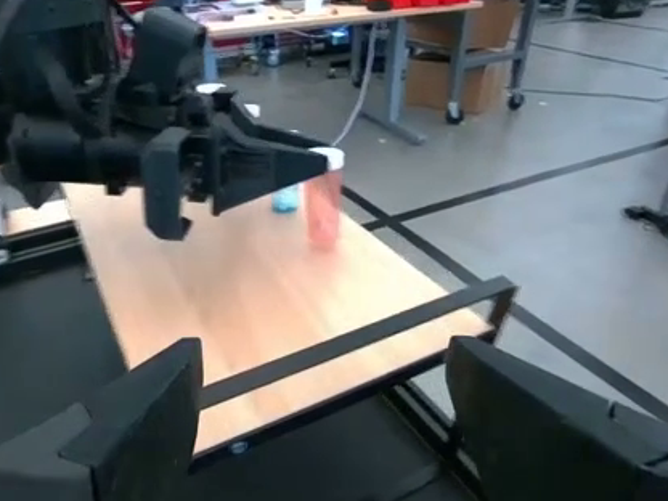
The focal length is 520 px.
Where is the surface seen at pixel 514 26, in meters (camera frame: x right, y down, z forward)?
(1.233, -1.550, 3.810)

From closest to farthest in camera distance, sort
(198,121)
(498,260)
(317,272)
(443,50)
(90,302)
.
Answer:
(198,121)
(317,272)
(90,302)
(498,260)
(443,50)

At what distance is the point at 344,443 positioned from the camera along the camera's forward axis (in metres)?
0.409

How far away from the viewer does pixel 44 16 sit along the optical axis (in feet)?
0.920

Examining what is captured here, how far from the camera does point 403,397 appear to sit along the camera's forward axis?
1.413ft

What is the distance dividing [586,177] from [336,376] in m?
2.942

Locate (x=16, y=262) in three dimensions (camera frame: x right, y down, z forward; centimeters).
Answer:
(-37.3, 1.4, 57.1)

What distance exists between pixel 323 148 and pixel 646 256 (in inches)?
88.71

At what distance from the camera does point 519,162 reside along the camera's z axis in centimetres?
303.4

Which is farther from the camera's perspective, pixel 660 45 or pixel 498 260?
pixel 660 45

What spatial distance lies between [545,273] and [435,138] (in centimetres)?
145.7

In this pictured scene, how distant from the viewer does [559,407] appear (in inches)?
2.97

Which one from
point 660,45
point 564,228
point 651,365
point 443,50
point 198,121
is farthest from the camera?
point 660,45

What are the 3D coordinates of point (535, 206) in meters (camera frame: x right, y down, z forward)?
(0.941, -0.206, 2.590)

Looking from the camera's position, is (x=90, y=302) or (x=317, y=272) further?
(x=90, y=302)

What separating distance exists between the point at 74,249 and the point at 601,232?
7.564 feet

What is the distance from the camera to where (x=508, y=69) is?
3789 mm

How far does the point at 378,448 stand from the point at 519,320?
157.0cm

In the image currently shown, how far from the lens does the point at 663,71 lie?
4.596 m

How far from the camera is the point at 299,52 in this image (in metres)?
4.656

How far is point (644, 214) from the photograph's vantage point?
247.7cm

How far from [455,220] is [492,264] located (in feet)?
1.179

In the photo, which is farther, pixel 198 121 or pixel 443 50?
pixel 443 50
